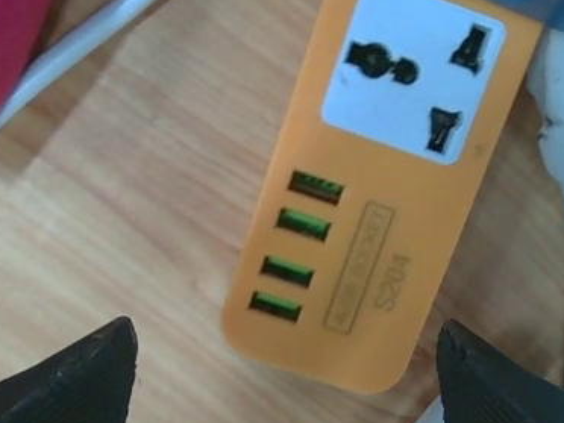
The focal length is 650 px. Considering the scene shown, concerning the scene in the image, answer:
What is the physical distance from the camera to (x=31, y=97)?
183 millimetres

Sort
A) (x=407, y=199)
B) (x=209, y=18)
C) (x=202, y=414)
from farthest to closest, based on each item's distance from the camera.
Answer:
(x=202, y=414)
(x=209, y=18)
(x=407, y=199)

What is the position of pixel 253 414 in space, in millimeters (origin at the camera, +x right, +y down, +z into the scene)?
(-9, 63, 199)

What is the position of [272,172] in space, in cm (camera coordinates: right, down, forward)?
(-0.2, -0.9, 15.4)

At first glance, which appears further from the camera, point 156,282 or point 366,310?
point 156,282

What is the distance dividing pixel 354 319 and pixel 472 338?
3.9 cm

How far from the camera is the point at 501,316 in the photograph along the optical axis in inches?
7.42

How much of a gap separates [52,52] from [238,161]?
0.187ft

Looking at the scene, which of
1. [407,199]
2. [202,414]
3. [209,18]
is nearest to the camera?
[407,199]

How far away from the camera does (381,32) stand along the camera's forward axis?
5.78 inches

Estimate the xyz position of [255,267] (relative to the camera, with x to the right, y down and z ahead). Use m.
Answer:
(-0.006, 0.014, 0.159)

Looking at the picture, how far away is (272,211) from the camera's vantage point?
0.512 feet

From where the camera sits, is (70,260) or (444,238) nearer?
(444,238)

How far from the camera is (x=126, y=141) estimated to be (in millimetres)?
186

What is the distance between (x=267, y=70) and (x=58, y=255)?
0.267 ft

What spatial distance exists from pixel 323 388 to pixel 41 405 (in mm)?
112

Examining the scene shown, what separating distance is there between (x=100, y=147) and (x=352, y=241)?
79 millimetres

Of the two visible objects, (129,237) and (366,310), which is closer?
(366,310)

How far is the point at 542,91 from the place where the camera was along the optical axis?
15.2 centimetres

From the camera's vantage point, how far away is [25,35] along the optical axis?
0.157m

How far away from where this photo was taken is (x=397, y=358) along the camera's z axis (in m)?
0.160

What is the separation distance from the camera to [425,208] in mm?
153

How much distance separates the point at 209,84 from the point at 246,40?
15 millimetres
